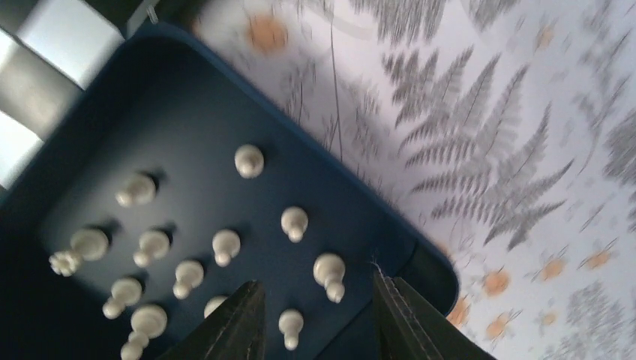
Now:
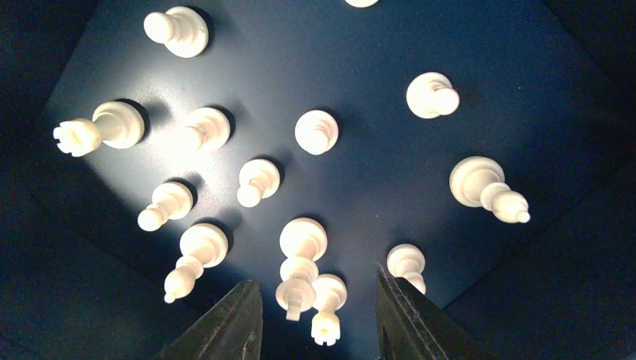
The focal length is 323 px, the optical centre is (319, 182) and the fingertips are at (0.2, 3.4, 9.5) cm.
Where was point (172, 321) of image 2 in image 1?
out of view
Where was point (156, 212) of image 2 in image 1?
[115, 304]
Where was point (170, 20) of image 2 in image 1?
[130, 188]
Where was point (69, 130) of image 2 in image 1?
[61, 259]
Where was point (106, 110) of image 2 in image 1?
[80, 236]
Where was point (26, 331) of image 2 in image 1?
out of view
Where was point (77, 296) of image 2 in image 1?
out of view
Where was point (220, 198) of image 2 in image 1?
[162, 286]
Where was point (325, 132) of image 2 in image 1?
[232, 242]
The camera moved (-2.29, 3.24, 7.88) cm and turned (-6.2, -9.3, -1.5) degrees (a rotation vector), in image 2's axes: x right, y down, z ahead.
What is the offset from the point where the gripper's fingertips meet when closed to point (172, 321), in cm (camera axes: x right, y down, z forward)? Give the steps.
Same point in image 1: out of view, so can't triangulate
Depth by eye ≈ 13.9 cm
Right of the camera = (x - centre x) * depth / focal length = (172 - 319) * 13.9 / 323 = -6.3 cm
Down from the camera = (y - centre y) * depth / focal length = (321 - 182) * 13.9 / 323 = 6.0 cm
Offset = (right, down, depth) - fingertips = (-6.3, 6.0, 13.9) - (0.2, 3.4, 9.5) = (-6.5, 2.6, 4.4) cm
Between the fingers? no
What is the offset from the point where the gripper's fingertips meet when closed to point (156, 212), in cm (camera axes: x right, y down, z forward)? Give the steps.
Same point in image 1: (115, 304)
Lens distortion: small
With the camera's turn undone = (115, 304) rotated by (6.2, 9.3, 1.5) degrees = (185, 253)
Disparity in y = 253 - 212 = 41 px
Pixels from centre = 253 - 182 = 71 px
Depth = (focal length * move down - pixels from centre * move ahead) / disparity = (323 * 3.24 - 71 * 7.88) / 41 = (1046.52 - 559.48) / 41 = 487.04 / 41 = 11.9 cm
Right of the camera = (x - centre x) * depth / focal length = (156 - 319) * 11.9 / 323 = -6.0 cm
Down from the camera = (y - centre y) * depth / focal length = (212 - 182) * 11.9 / 323 = 1.1 cm
Offset = (right, down, depth) - fingertips = (-6.0, 1.1, 11.9) - (0.2, 3.4, 9.5) = (-6.2, -2.3, 2.4) cm
Between the fingers? no
